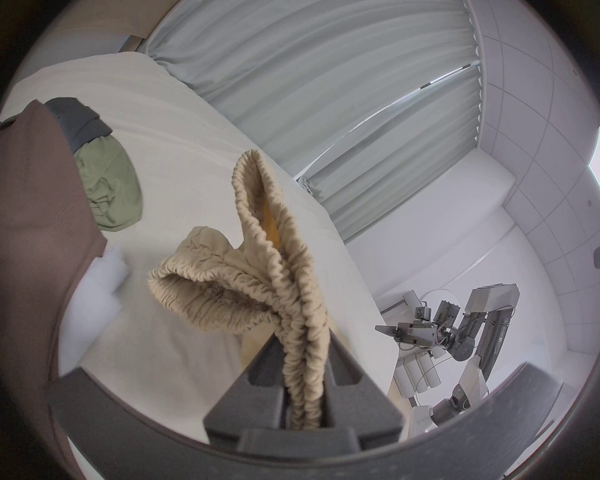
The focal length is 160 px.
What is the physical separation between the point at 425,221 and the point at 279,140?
6.653ft

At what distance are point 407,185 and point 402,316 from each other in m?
1.822

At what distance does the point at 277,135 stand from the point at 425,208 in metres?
2.047

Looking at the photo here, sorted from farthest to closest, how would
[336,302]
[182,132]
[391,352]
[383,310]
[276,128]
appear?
1. [383,310]
2. [276,128]
3. [391,352]
4. [336,302]
5. [182,132]

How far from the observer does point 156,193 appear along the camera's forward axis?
20.1 cm

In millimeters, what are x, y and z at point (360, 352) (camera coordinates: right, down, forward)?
(199, 367, 445)

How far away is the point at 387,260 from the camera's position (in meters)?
2.001

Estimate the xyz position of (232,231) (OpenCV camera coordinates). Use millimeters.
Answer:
(-136, -18, 311)

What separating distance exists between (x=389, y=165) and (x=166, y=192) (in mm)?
1816

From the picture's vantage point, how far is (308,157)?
1.203 meters

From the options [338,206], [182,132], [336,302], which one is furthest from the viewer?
[338,206]

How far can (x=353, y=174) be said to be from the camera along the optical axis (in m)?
1.430

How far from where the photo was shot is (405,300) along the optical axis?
1953 mm

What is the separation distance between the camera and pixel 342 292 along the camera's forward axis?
2.062 ft

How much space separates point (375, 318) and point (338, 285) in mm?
429

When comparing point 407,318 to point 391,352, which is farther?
point 407,318

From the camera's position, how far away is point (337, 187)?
1.515m

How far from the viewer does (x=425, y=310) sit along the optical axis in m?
0.305

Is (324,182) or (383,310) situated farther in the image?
(383,310)

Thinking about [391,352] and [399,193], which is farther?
[399,193]

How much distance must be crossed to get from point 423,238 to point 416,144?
1.176 meters

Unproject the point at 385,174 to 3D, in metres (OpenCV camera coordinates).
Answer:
(0.917, -0.706, 1.549)

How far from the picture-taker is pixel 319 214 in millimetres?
1253
